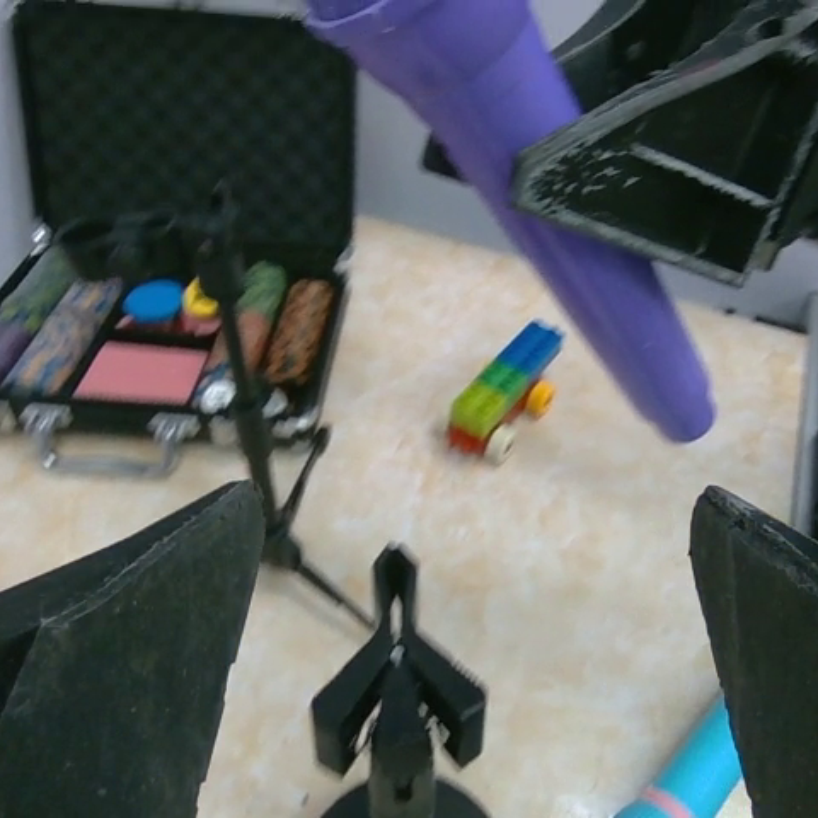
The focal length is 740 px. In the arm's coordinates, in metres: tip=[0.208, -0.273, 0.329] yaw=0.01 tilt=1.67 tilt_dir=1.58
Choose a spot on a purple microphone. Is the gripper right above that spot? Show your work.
Purple microphone: at (454, 51)
Where the gripper would land: (458, 708)
Error right in the picture ≈ -0.005 m
Error up in the picture ≈ 0.072 m
Picture right, in the arm's axes = (cos(yaw), sin(yaw)) = (cos(0.01), sin(0.01)) = (1.000, 0.010)
Picture up, in the arm's axes = (-sin(yaw), cos(yaw)) = (-0.010, 1.000)
Move = error right · picture right + error up · picture up = -0.005 · (1.000, 0.010) + 0.072 · (-0.010, 1.000) = (-0.006, 0.072) m
New position = tip + move = (0.208, -0.273) + (-0.006, 0.072) = (0.202, -0.201) m
Distance to move = √((-0.006)² + 0.072²) = 0.072 m
Lined up (within 0.02 m)? 0.072 ≥ 0.02, so no
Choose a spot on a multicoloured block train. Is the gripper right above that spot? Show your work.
Multicoloured block train: at (508, 391)
Where the gripper would land: (458, 708)
Error right in the picture ≈ 0.040 m
Error up in the picture ≈ 0.331 m
Picture right, in the arm's axes = (cos(yaw), sin(yaw)) = (cos(0.01), sin(0.01)) = (1.000, 0.010)
Picture up, in the arm's axes = (-sin(yaw), cos(yaw)) = (-0.010, 1.000)
Move = error right · picture right + error up · picture up = 0.040 · (1.000, 0.010) + 0.331 · (-0.010, 1.000) = (0.037, 0.331) m
New position = tip + move = (0.208, -0.273) + (0.037, 0.331) = (0.245, 0.058) m
Distance to move = √(0.037² + 0.331²) = 0.333 m
Lined up (within 0.02 m)? 0.333 ≥ 0.02, so no
